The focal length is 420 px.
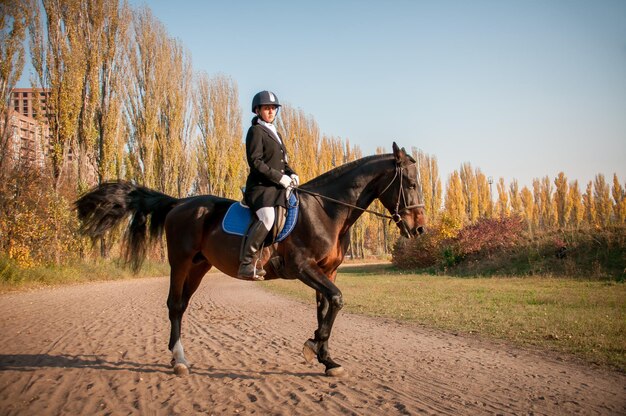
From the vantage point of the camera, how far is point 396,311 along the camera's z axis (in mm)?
11578

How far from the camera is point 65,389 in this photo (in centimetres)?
495

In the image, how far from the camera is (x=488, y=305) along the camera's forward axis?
38.6ft

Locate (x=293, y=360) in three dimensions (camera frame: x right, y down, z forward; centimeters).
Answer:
(-28, 223, 617)

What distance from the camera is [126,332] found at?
8664 mm

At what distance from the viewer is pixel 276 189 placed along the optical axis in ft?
18.6

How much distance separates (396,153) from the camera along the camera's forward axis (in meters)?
5.83

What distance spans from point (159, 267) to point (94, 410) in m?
29.8

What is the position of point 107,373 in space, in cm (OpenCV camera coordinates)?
(-272, 219, 559)

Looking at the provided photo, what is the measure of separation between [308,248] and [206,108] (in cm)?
3708

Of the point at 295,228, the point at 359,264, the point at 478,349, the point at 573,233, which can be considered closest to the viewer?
the point at 295,228

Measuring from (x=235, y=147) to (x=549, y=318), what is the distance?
3538 cm

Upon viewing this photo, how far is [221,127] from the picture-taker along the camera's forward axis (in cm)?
3984

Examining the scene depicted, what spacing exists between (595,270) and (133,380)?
17816mm

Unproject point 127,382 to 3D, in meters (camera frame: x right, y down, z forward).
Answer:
(-2.27, 2.13, 5.17)

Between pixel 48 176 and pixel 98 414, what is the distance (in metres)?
22.4

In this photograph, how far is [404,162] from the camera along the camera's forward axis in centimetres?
583

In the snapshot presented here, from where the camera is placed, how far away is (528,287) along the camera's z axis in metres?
15.3

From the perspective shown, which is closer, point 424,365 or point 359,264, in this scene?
point 424,365

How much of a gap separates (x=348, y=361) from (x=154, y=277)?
27.7 meters

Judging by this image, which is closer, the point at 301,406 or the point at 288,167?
the point at 301,406

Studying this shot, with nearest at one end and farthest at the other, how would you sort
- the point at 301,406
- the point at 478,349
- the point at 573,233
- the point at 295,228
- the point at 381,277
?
the point at 301,406 → the point at 295,228 → the point at 478,349 → the point at 573,233 → the point at 381,277
